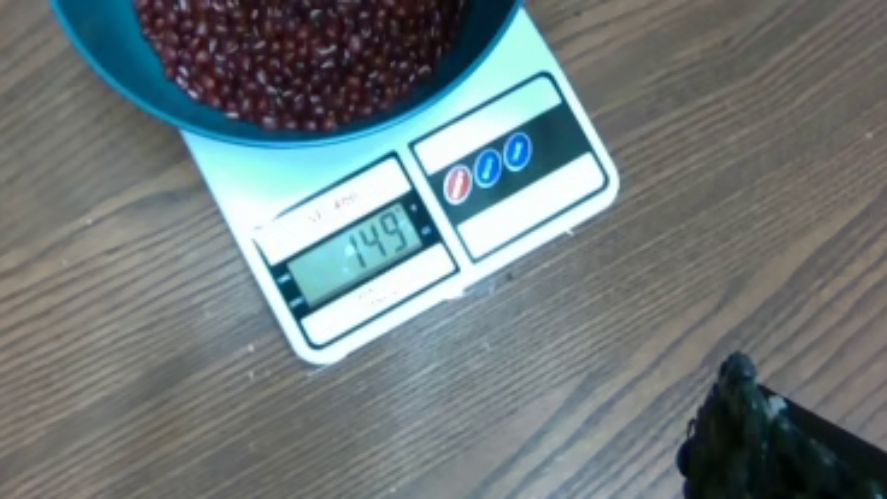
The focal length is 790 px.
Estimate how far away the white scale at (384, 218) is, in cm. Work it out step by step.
Real span ≈ 15.2 cm
Edges: (246, 254), (571, 91)
Span in the image = √((571 − 246)² + (254 − 91)²) = 364 px
Depth = focal length × real span / span in the image = 790 × 15.2 / 364 = 33.0 cm
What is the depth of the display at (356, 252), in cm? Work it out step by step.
Real span ≈ 5.1 cm
Edges: (299, 284), (410, 224)
Span in the image = √((410 − 299)² + (284 − 224)²) = 126 px
Depth = focal length × real span / span in the image = 790 × 5.1 / 126 = 32.0 cm
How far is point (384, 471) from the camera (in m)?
0.32
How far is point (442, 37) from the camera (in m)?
0.30
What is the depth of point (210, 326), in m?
0.33
